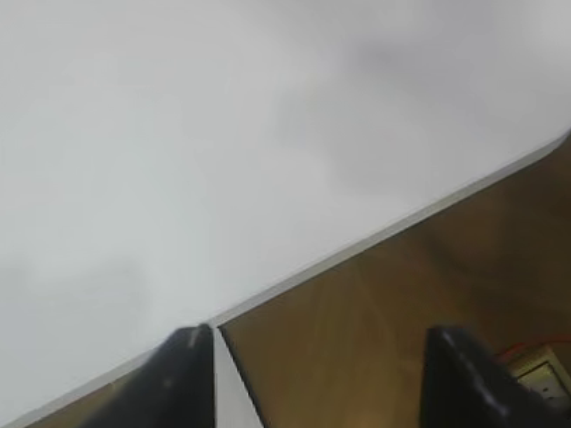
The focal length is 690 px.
### does the spot at pixel <160, 258> sit closer to the lens than the power strip at pixel <543, 369> does
Yes.

### how far away is the power strip at pixel <543, 369> from the spot at pixel <400, 32>
Round it.
Around 27 inches.

### From this vantage point, how far off is the spot at pixel <62, 198>? Round it.
Around 14 inches.

### Please tell me the depth of the spot at pixel <448, 357> as seen from the camera. Round it.
Around 4 inches.

